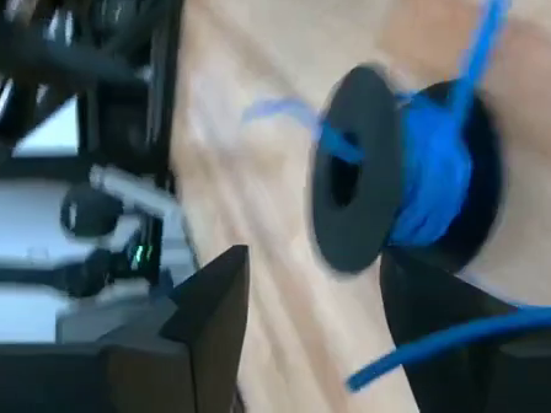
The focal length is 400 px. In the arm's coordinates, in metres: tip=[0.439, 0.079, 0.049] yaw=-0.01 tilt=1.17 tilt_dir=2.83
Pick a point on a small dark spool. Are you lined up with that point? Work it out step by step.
Small dark spool: at (358, 191)
Where the gripper would land if lowered straight down: (449, 245)
Offset right in the picture ≈ -0.012 m
Offset up in the picture ≈ 0.018 m
Picture right, in the arm's axes = (cos(yaw), sin(yaw)) = (cos(-0.01), sin(-0.01)) = (1.000, -0.010)
Picture up, in the arm's axes = (-sin(yaw), cos(yaw)) = (0.010, 1.000)
Move = offset right × picture right + offset up × picture up = -0.012 × (1.000, -0.010) + 0.018 × (0.010, 1.000) = (-0.012, 0.018) m
New position = tip + move = (0.439, 0.079) + (-0.012, 0.018) = (0.427, 0.097) m
Length of the move = √((-0.012)² + 0.018²) = 0.022 m
Lined up (within 0.02 m)? 0.022 ≥ 0.02, so no
